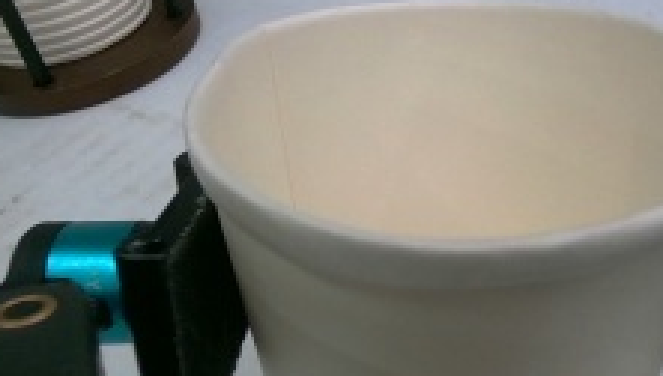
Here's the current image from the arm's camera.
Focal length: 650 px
Query: Looking at this photo, what's the depth of point (628, 362) in centimetres? Tell me briefly.
Result: 6.8 centimeters, roughly.
Query: How far from point (192, 201) is point (521, 129) in centimetres? Tell me briefly.
Result: Roughly 5.2 centimeters in a straight line.
Query: distance camera point (341, 82)
Report lengths in centimetres. Answer in a sentence.
Result: That's 10.1 centimeters.
Query: Point (58, 350) or point (192, 201): which one is farther away from the camera? Answer in a sentence.
Result: That would be point (192, 201).
Query: Compare the depth of point (521, 129) and point (180, 105); which is closer to the camera? Tell me briefly.
Result: Point (521, 129), I think.
Query: So how far away from us is point (649, 58) in this picture in centimetres? Tell me briefly.
Result: Around 8.5 centimeters.
Query: Distance between point (628, 362) and point (58, 350) please
Report lengths in centimetres. Tell me briefly.
Result: About 5.9 centimeters, straight-line.
